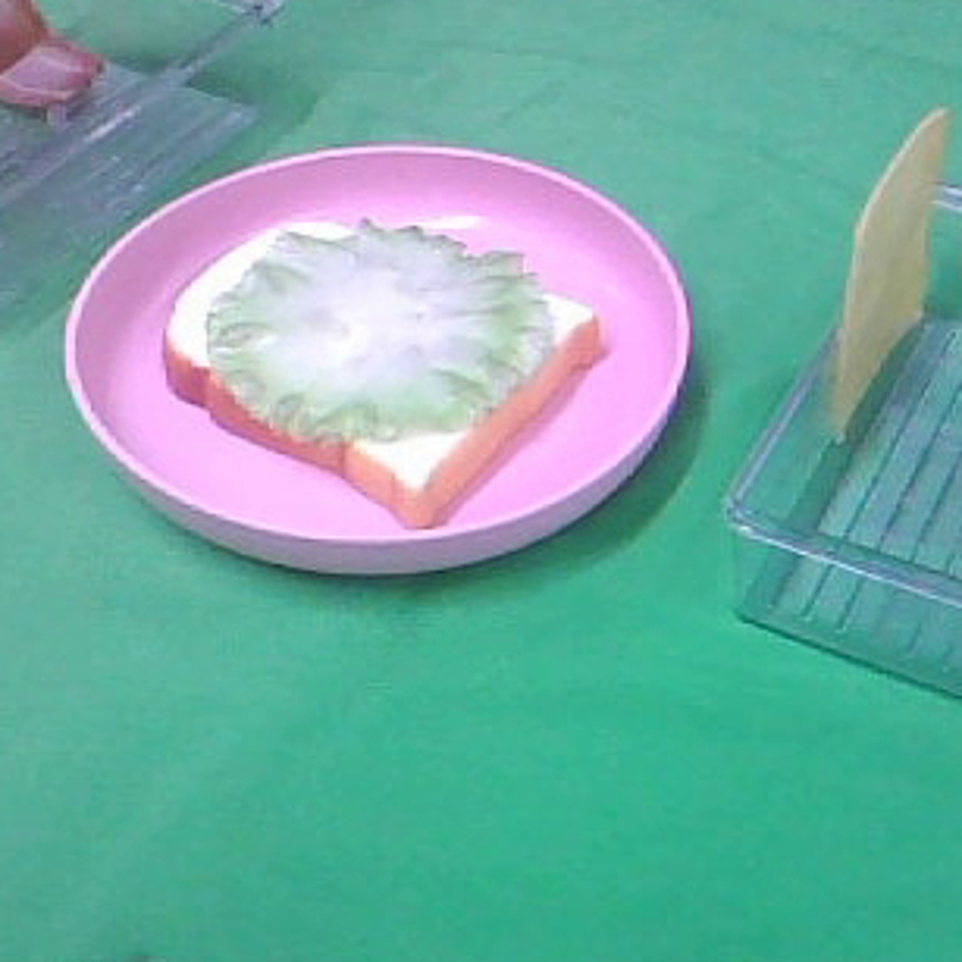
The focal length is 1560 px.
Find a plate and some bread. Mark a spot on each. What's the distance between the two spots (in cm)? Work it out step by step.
Plate: at (249, 499), depth ≈ 49.7 cm
Bread: at (418, 477), depth ≈ 48.3 cm
Offset across the image ≈ 5.5 cm
Depth offset = 49.7 - 48.3 = 1.4 cm
Distance = √(offset across the image² + depth offset²) = √(5.5² + 1.4²) = 5.7 cm
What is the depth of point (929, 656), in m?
0.452
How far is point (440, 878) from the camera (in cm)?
41.0
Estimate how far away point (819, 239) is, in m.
0.603
